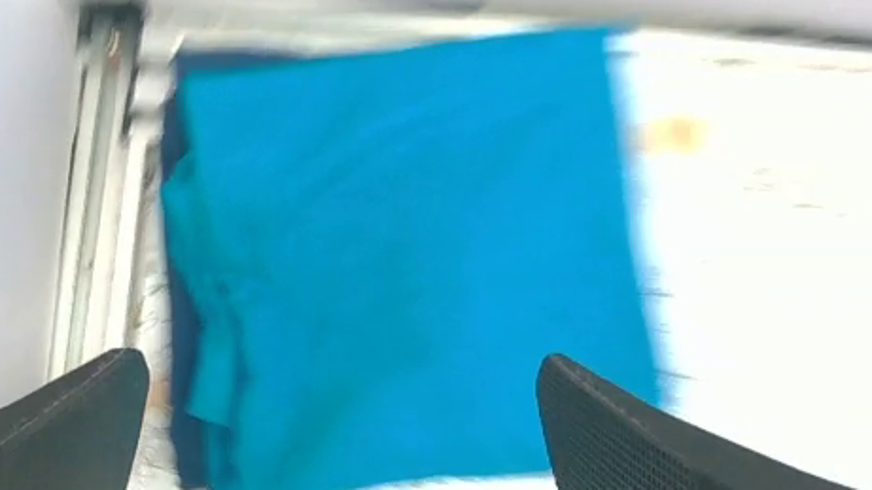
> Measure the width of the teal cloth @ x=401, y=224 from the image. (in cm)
20.5
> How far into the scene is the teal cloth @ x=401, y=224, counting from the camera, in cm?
33.5
